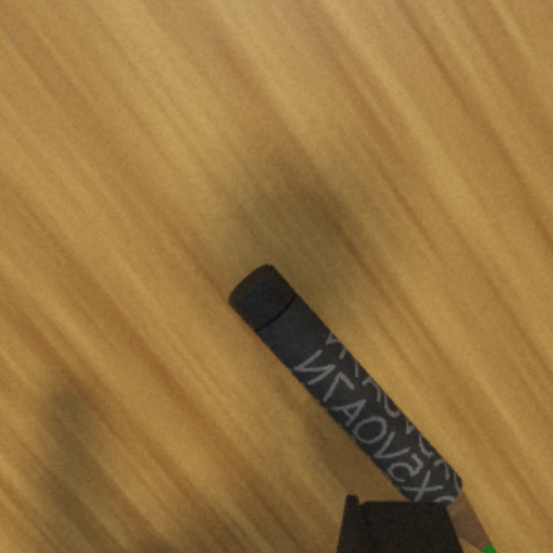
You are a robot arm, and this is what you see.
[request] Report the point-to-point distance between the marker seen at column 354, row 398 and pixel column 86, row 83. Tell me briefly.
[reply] Estimated: 10.7 centimetres.
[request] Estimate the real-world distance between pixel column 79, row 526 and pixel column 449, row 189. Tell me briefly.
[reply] Roughly 15.2 centimetres.
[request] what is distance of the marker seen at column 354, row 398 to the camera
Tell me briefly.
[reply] Maybe 20.2 centimetres.
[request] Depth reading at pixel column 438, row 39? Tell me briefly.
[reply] Approximately 18.9 centimetres.
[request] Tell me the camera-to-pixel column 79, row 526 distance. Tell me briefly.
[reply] 23.6 centimetres or so.
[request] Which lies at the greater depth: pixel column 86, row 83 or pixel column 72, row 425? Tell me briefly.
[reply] Pixel column 72, row 425 is more distant.
